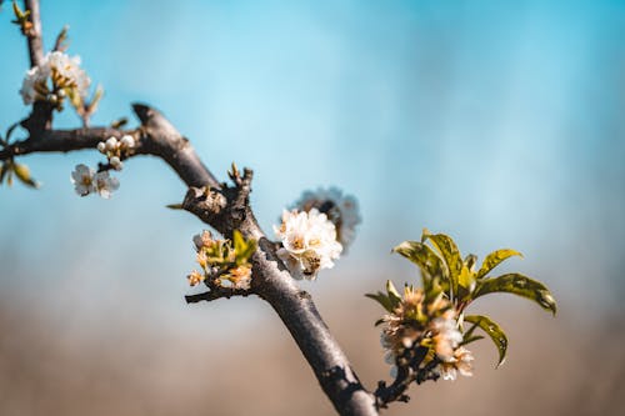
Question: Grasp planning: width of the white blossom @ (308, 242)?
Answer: about 2 cm

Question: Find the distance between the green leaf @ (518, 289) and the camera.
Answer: about 21 cm

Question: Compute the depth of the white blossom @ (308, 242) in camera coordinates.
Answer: about 23 cm

